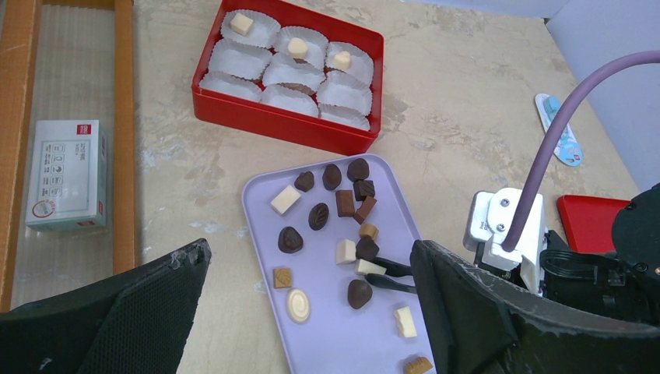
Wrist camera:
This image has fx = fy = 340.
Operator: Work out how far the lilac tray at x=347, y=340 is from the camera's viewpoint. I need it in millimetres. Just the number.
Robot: 389
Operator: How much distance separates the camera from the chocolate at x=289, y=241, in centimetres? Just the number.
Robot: 40.2
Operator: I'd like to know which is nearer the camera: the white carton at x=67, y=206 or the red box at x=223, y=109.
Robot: white carton
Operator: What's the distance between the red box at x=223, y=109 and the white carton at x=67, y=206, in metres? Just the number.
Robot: 0.196
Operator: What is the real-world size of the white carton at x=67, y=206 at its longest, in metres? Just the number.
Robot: 0.112
